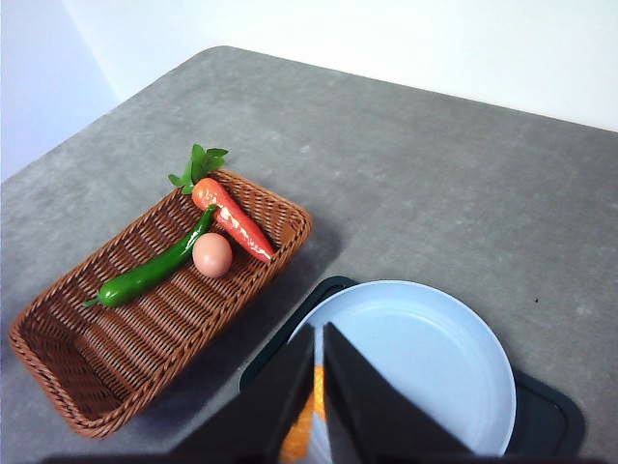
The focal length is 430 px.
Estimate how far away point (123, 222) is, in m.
0.612
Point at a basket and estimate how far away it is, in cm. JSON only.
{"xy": [99, 360], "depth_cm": 46.0}
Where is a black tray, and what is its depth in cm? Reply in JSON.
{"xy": [550, 425], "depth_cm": 35.0}
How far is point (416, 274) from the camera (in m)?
0.472
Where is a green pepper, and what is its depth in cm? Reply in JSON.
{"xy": [131, 284], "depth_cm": 48.4}
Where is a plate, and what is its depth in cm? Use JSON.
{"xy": [428, 343], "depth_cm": 40.9}
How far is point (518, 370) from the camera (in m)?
0.381
